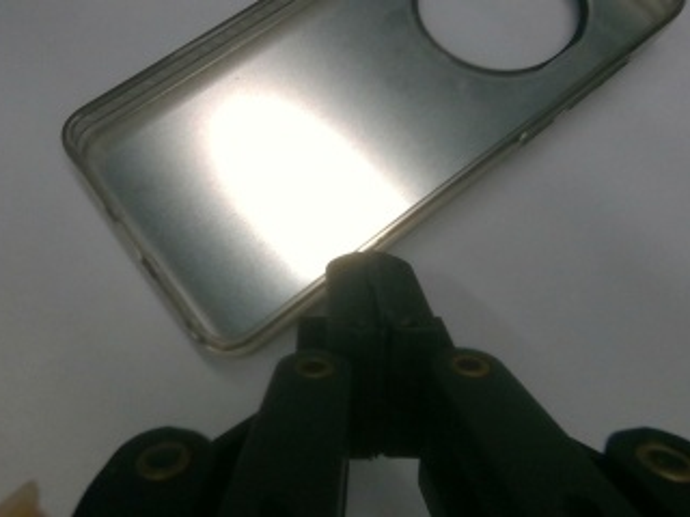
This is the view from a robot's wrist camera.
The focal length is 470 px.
- Less than 70 mm between the lens and the case @ (x=298, y=184)?
A) No
B) Yes
- A
- What depth does the camera see pixel (x=39, y=386) at?
A) 907 mm
B) 447 mm
C) 109 mm
D) 221 mm
- C
- How far apart are the case @ (x=298, y=184) and pixel (x=531, y=403) in real space, point to point?
A) 43 mm
B) 85 mm
- B
- Is pixel (x=531, y=403) nearer the camera than pixel (x=632, y=156) is?
A) No
B) Yes
- B
- Say the depth of pixel (x=417, y=117).
A) 64 mm
B) 137 mm
- B
- Determine the distance from pixel (x=434, y=255) to pixel (x=417, y=117).
A) 24 mm
B) 13 mm
C) 8 mm
D) 42 mm
- D
